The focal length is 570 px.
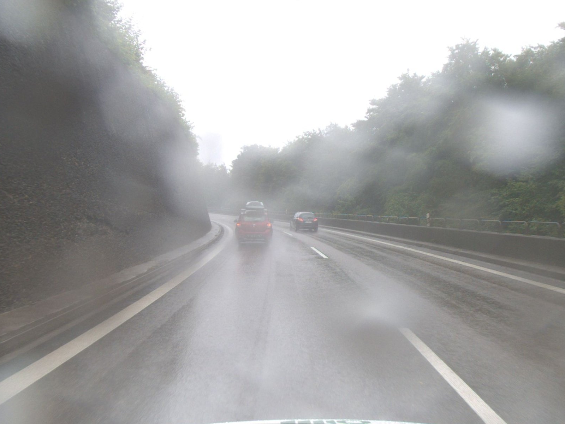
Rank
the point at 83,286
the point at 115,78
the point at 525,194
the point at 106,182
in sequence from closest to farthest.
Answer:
1. the point at 83,286
2. the point at 106,182
3. the point at 115,78
4. the point at 525,194

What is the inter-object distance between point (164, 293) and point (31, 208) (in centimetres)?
287

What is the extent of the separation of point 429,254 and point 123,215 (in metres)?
11.6

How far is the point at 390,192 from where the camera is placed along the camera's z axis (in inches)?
2331

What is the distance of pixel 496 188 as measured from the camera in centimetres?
3613

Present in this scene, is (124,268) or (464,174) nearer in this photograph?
(124,268)

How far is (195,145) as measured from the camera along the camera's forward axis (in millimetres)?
47345

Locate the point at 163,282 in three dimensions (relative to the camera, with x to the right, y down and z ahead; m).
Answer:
(-2.58, 1.46, 12.45)

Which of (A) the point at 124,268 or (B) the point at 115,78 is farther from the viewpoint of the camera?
(B) the point at 115,78

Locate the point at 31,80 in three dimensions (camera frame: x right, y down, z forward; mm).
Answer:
(-4710, -2360, 10809)

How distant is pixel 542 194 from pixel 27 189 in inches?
1058

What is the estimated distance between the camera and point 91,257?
11.7 metres

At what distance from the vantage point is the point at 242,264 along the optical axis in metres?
24.8

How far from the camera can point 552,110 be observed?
108 feet

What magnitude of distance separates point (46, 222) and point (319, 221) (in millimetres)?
34470

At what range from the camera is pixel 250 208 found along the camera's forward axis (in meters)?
25.1

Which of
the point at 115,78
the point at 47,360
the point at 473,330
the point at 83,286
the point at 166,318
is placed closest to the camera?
the point at 47,360

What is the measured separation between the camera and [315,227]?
4360 cm

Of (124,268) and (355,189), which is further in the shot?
(355,189)

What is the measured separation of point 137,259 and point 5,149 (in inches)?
243

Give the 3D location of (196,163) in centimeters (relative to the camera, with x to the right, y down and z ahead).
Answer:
(-903, -486, 5986)

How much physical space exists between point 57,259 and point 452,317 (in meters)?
6.55

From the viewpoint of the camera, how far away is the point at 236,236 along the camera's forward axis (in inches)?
983
